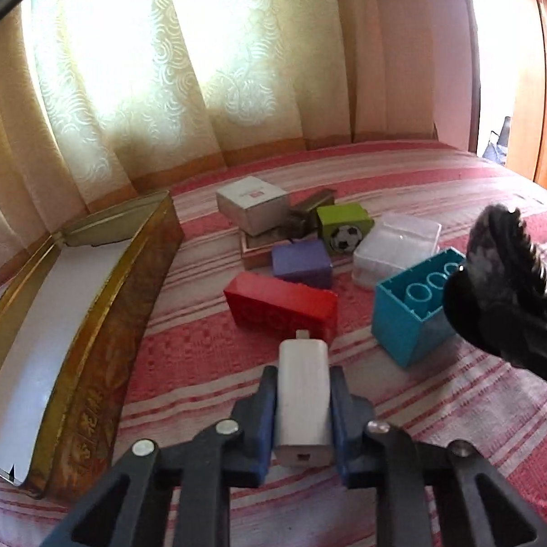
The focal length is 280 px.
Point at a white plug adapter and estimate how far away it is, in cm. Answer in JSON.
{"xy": [302, 404], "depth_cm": 9.5}
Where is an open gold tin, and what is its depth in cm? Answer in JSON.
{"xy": [97, 321], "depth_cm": 12.5}
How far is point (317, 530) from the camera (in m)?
0.088
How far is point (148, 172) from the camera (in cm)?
37.8
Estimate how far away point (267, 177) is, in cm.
37.8
